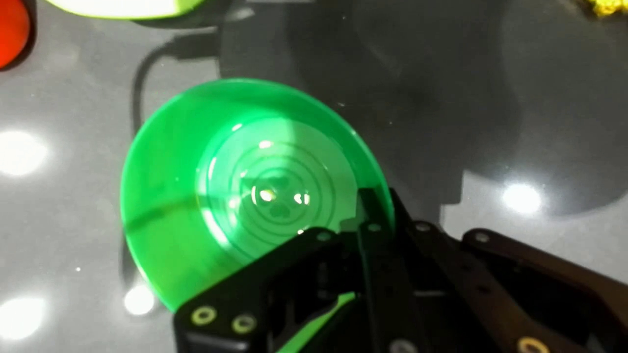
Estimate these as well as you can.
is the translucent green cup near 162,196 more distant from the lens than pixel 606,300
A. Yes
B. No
A.
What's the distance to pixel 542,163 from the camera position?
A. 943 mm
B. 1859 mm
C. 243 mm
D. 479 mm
C.
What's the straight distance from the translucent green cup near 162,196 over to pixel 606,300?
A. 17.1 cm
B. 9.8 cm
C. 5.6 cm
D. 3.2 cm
A.
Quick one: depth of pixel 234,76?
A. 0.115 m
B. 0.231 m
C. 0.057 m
B.
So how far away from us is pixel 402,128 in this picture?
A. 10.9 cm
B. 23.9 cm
B.
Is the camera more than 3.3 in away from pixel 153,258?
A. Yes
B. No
A.
